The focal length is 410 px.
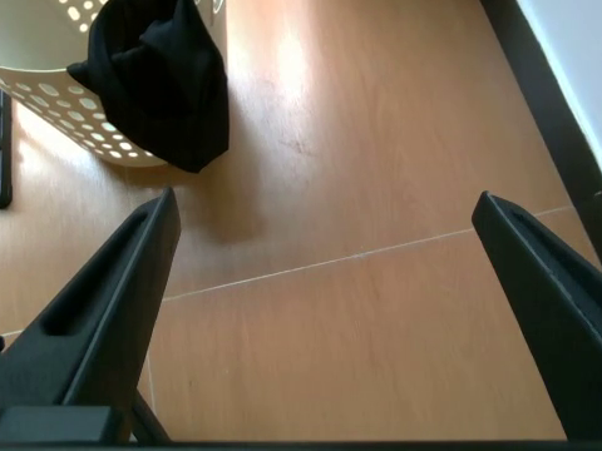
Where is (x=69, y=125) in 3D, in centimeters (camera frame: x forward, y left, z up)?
(56.4, 32.6, 14.1)

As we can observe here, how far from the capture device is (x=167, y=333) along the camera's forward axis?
626 millimetres

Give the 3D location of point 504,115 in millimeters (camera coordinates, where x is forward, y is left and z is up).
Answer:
(734, -370, 199)

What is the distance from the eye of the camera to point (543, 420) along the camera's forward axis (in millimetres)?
604

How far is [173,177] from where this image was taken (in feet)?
2.268

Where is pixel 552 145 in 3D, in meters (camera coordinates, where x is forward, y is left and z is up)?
(0.696, -0.434, 0.137)

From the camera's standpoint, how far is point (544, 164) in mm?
710

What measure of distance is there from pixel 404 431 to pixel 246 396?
24.0 centimetres

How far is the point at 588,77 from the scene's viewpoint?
1.917 feet

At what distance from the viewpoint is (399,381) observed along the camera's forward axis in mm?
615

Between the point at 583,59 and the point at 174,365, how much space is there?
2.470ft

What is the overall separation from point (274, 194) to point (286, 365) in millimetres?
276

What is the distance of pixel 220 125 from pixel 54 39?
34.7 centimetres

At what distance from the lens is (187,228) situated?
2.208 feet

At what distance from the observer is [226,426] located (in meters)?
0.594

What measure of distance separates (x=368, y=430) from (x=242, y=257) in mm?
324

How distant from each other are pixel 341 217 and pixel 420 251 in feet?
0.464

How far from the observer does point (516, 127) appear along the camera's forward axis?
72.9 cm
